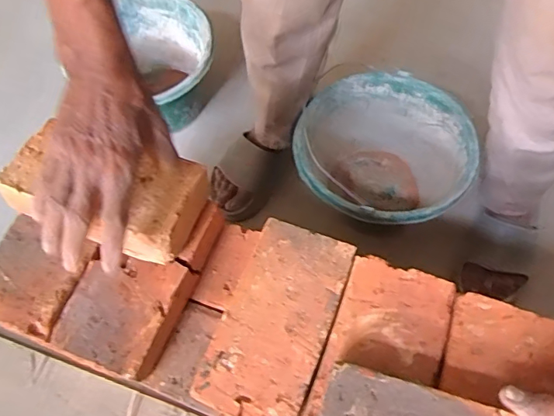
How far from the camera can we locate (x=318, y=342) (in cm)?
43.5

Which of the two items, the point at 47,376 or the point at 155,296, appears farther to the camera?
the point at 47,376

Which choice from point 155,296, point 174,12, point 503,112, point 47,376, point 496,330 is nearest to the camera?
point 496,330

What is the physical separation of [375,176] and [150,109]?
56.3 centimetres

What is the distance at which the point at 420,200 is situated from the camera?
827mm

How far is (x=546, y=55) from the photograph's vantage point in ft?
1.500

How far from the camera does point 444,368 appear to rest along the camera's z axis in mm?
413

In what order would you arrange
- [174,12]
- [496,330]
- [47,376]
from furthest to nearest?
[174,12] > [47,376] > [496,330]

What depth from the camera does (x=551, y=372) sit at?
0.408 meters

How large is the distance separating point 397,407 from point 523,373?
133 mm

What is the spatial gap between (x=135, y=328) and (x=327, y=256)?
0.198m

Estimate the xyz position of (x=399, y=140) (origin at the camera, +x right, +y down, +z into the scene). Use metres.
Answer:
(0.215, -0.119, 0.823)

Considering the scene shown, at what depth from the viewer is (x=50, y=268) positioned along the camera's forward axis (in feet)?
1.546

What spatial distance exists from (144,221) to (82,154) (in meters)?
0.091

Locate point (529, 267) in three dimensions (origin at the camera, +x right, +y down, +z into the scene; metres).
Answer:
(0.403, 0.095, 0.750)

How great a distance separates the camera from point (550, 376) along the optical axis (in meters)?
0.407

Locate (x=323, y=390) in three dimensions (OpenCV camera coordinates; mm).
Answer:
(41, 160, 413)

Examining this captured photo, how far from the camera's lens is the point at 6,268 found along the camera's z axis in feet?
1.570

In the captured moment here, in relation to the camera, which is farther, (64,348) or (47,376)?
(47,376)

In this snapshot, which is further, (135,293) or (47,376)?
(47,376)

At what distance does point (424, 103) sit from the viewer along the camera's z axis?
77.3cm

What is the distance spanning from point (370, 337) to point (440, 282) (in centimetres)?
8.5

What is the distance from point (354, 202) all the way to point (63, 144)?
411 mm
